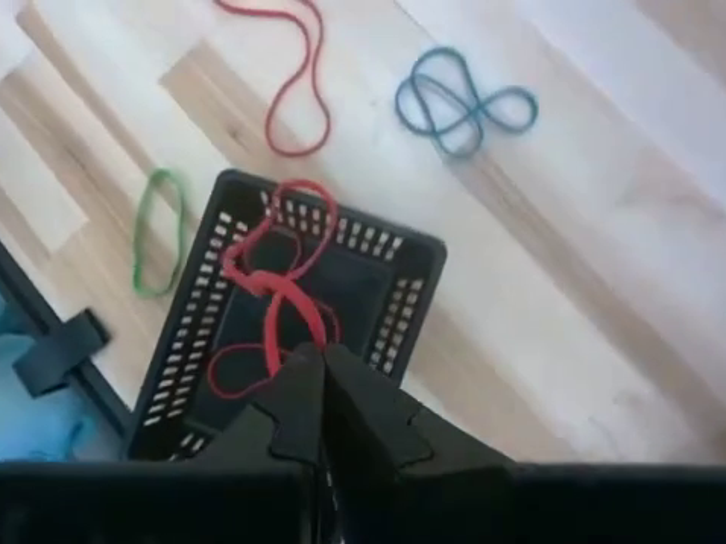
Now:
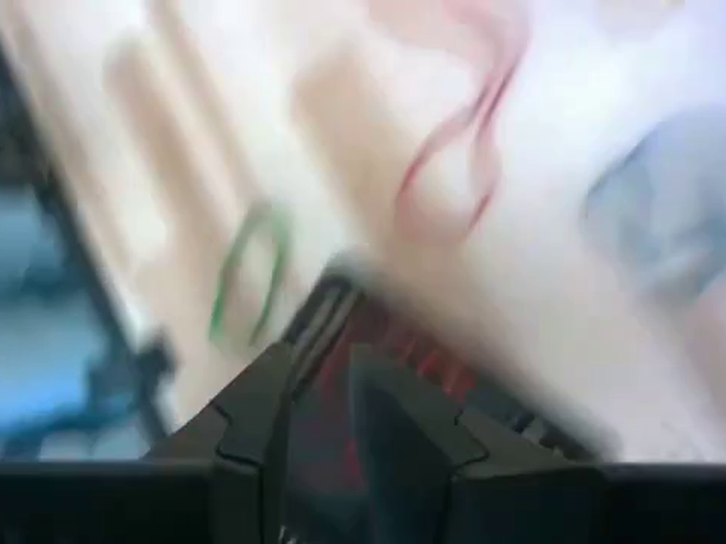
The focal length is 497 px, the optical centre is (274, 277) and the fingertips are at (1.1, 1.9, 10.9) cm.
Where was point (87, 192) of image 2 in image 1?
out of view
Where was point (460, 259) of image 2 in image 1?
[321, 171]
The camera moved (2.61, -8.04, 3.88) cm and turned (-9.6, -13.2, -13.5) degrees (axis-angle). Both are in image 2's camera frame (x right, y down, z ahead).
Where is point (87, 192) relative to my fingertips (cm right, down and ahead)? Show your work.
Match in image 1: out of view, so can't triangulate
Estimated depth ≈ 28.8 cm
Right of the camera = (x - centre x) · depth / focal length = (87 - 274) · 28.8 / 497 = -10.8 cm
Down from the camera = (y - centre y) · depth / focal length = (192 - 277) · 28.8 / 497 = -4.9 cm
From the fingertips = (right, down, depth) - fingertips = (-10.8, -4.9, 28.8) - (1.1, 1.9, 10.9) = (-11.9, -6.8, 17.9) cm
Between the fingers? no
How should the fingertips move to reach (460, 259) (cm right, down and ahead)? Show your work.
Match in image 1: (321, 171)
Lens distortion: small
With the camera's turn undone = (321, 171) rotated by (9.6, 13.2, 13.5) degrees = (483, 101)
Shift in y = 101 - 259 = -158 px
Pixels from centre = 101 - 277 = -176 px
Depth = (focal length · move down - pixels from centre · move ahead) / shift = (497 · (-8.04) - (-176) · 3.88) / (-158) = (-3995.88 - (-682.88)) / (-158) = -3313 / (-158) = 21.0 cm
Right of the camera = (x - centre x) · depth / focal length = (460 - 274) · 21.0 / 497 = 7.9 cm
Down from the camera = (y - centre y) · depth / focal length = (259 - 277) · 21.0 / 497 = -0.8 cm
From the fingertips = (right, down, depth) - fingertips = (7.9, -0.8, 21.0) - (1.1, 1.9, 10.9) = (6.8, -2.7, 10.1) cm
Between the fingers? no
